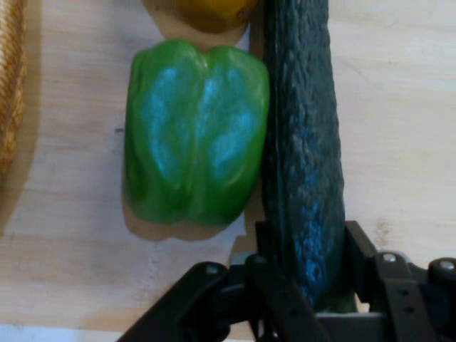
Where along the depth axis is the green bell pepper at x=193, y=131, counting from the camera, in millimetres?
About 178 millimetres.
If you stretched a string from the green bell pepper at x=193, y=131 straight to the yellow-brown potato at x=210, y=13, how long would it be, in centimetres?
About 7.7 centimetres.
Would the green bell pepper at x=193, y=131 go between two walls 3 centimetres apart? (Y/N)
N.
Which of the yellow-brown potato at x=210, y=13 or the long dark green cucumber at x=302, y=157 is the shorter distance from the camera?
The long dark green cucumber.
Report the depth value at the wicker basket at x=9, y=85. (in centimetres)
About 17.5 centimetres.
